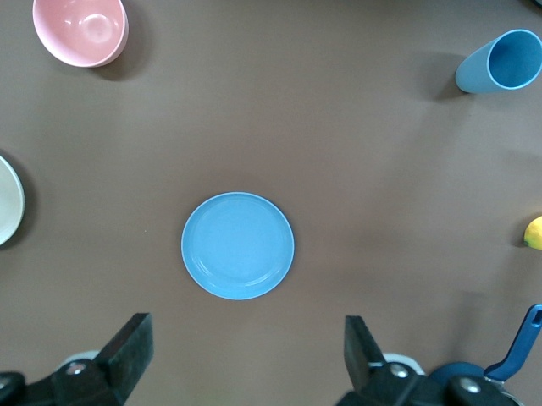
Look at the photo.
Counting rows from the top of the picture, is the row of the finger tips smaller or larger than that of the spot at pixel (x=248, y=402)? smaller
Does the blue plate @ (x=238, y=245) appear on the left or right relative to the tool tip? left
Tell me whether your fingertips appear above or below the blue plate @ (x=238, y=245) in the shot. below
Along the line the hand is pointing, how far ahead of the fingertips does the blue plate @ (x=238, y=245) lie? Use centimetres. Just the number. 43.1
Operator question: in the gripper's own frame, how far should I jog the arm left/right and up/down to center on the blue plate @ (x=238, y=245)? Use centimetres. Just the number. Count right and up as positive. (-4.9, -6.6)
